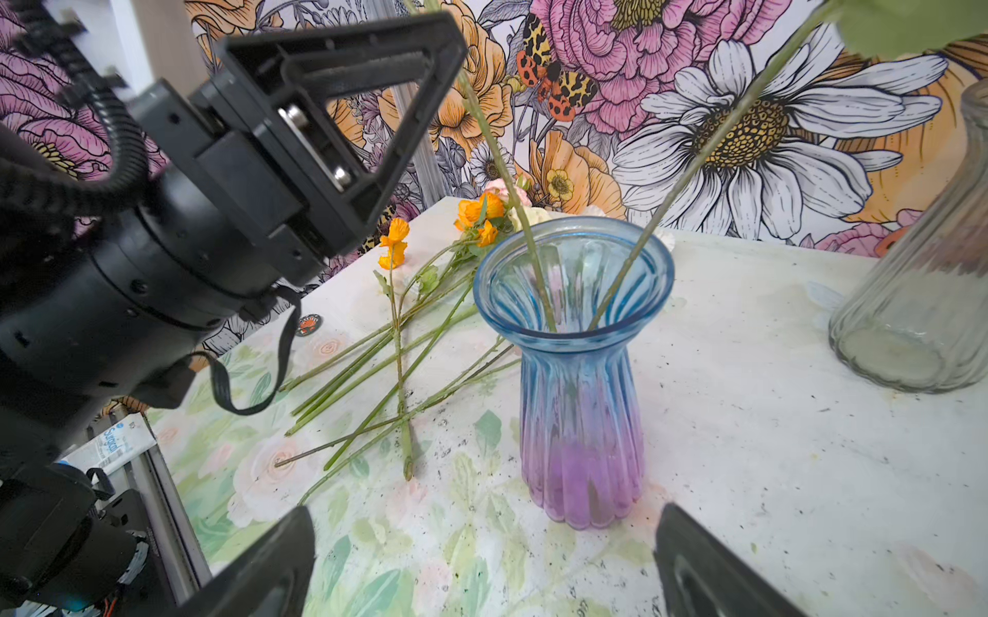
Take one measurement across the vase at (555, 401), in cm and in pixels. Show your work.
Physical size ≈ 22.0 cm
Edge pixels: (540, 506), (583, 217)
Apparent size = √((583 - 540)² + (506 - 217)²) = 292 px
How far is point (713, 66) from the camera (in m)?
0.440
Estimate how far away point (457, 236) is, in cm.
71.0
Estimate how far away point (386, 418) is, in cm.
42.2
